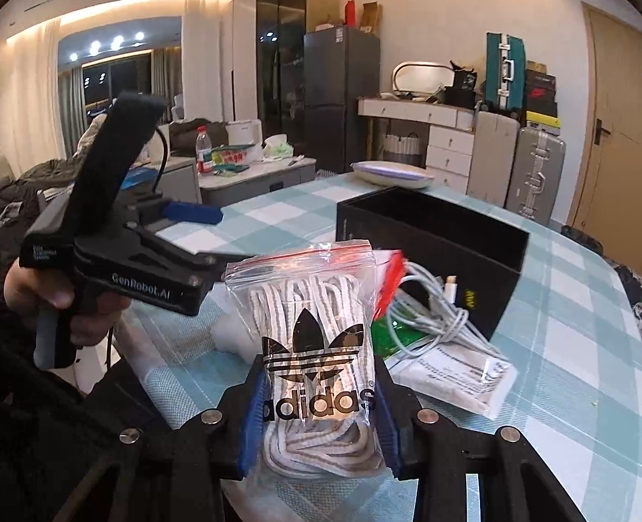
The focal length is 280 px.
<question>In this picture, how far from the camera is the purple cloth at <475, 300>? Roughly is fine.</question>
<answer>not found</answer>
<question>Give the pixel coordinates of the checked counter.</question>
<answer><558, 344></answer>
